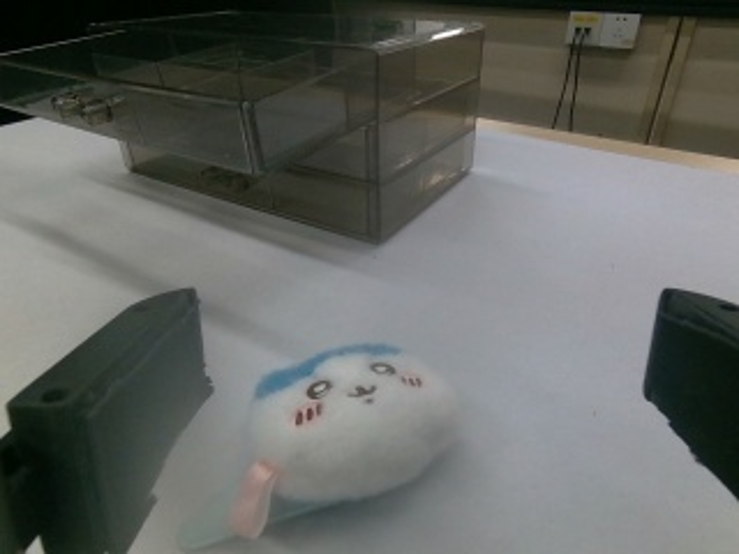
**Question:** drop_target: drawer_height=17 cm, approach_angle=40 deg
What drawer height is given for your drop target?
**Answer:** The drawer height given is 17 cm.

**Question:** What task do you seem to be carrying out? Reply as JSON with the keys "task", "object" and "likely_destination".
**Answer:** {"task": "pick up the toy and probably put it away", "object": "white and blue plush toy", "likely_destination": "open drawer of the see-through drawer unit"}

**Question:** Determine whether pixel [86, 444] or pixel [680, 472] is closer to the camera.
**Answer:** Pixel [86, 444].

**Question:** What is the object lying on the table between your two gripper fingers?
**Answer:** It is a white plush toy with a blue patch on top and a cute face.

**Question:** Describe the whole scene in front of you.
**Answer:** A white plush toy with a face and a pink ribbon tab lies on a white surface between two dark gripper fingers. Behind it stands a see-through, smoky-coloured set of drawers with one drawer pulled out. In the background there is a wall with cables plugged into a power outlet.

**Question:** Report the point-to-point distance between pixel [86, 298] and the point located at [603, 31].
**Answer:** 141.8 cm.

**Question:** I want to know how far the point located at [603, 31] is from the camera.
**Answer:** 127.1 cm.

